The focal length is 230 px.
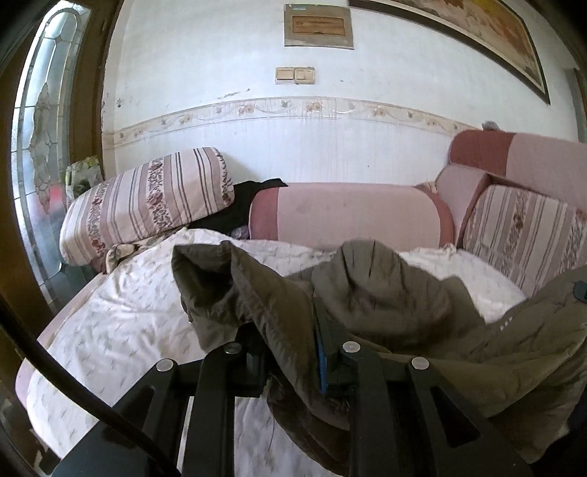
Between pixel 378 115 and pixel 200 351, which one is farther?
pixel 378 115

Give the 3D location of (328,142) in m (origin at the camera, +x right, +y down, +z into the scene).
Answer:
(0.167, -0.474, 0.967)

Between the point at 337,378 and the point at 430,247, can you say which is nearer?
the point at 337,378

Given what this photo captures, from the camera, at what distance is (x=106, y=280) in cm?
55.1

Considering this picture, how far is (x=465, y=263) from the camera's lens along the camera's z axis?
64.0 centimetres

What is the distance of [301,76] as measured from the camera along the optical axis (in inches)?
32.77

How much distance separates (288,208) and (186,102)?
2.527ft

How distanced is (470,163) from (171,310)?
134.6 centimetres

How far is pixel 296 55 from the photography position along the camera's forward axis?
2.571 ft

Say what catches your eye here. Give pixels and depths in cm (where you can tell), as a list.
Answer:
- bed (109, 330): 37.5 cm
- sheet (121, 315): 43.1 cm
- olive jacket (385, 293)
- striped cushion (146, 198): 68.1 cm

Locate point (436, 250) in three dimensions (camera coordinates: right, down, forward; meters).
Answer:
(0.572, 0.024, 0.763)

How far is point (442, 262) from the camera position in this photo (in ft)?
2.35

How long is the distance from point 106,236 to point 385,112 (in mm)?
1317

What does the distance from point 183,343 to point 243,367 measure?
405mm

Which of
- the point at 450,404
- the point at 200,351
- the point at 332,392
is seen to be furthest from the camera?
the point at 200,351

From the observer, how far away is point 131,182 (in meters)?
0.72

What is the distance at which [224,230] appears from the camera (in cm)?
85.6

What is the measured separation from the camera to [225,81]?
0.84 m
